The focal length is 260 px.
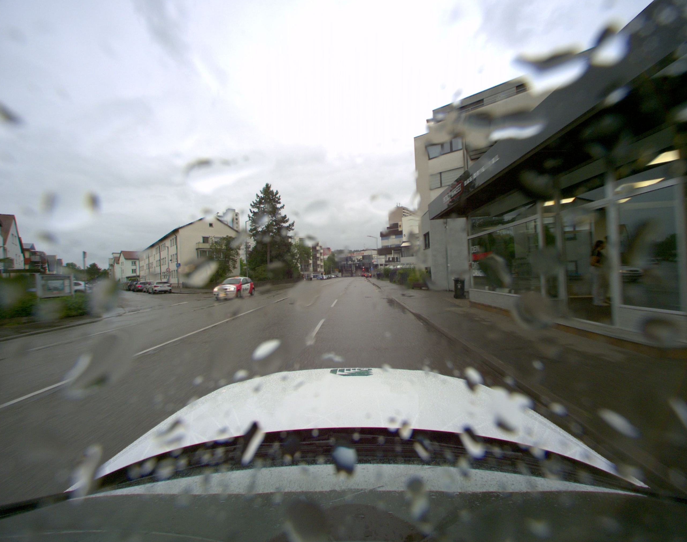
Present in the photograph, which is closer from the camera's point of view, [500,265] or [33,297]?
[500,265]

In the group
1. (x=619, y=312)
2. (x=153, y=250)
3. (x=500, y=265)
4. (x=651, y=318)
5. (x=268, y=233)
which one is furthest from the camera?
(x=153, y=250)

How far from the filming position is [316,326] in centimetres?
748

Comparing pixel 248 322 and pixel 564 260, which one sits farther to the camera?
pixel 248 322

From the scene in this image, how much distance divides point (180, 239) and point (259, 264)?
11974 mm

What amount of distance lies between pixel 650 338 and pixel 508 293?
318 centimetres

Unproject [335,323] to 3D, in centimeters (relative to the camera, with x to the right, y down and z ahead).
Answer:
(-24, 157, 779)

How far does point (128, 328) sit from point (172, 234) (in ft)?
135

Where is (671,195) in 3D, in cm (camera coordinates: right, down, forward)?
(450, -102, 347)

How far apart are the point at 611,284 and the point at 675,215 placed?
133 cm

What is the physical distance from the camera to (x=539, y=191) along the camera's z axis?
18.1 feet

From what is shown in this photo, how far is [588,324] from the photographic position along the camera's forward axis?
4.56 meters

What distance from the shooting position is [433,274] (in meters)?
20.0

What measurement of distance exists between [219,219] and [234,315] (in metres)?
39.7

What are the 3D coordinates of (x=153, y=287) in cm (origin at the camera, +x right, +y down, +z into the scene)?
(-2047, 179, 2828)

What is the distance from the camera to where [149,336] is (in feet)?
21.8

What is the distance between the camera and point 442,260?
19.6m

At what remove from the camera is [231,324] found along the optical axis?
7.91m

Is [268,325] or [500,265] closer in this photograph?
[268,325]

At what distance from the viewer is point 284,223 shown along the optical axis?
140ft

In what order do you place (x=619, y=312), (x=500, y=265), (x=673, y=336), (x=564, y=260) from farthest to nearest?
1. (x=500, y=265)
2. (x=564, y=260)
3. (x=619, y=312)
4. (x=673, y=336)

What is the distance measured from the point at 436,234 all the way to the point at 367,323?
1465cm

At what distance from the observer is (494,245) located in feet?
28.0
